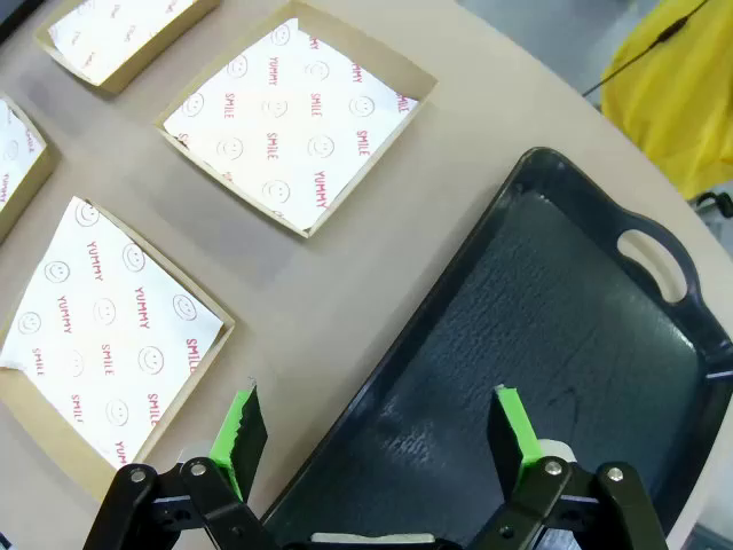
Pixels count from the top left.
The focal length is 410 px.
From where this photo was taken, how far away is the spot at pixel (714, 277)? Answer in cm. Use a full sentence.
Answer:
The camera's distance to the spot at pixel (714, 277) comes out to 31 cm.
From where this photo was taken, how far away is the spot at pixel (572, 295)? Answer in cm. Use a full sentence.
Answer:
The camera's distance to the spot at pixel (572, 295) comes out to 27 cm.
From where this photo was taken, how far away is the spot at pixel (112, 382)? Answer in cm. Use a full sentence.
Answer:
The camera's distance to the spot at pixel (112, 382) comes out to 23 cm.
